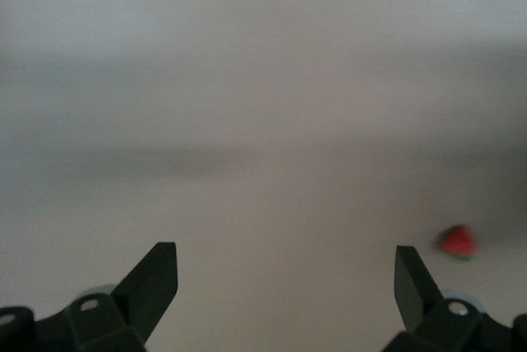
- Figure out the distance from the fingertips to the red strawberry. Answer in cm.
- approximately 29.4 cm
